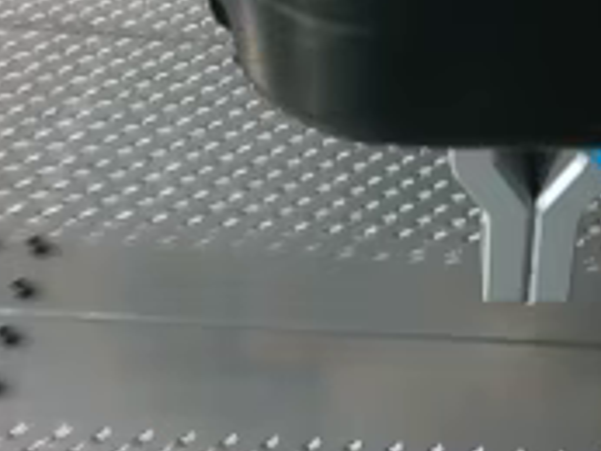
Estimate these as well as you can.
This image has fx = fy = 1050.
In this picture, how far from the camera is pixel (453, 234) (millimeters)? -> About 601 mm.
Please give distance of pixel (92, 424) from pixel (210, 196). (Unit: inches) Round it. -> About 6 in.
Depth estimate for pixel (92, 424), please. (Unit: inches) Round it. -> About 21 in.
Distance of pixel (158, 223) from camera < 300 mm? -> No.
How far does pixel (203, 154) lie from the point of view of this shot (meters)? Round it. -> About 0.65 m.
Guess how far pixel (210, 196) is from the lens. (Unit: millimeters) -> About 626 mm.
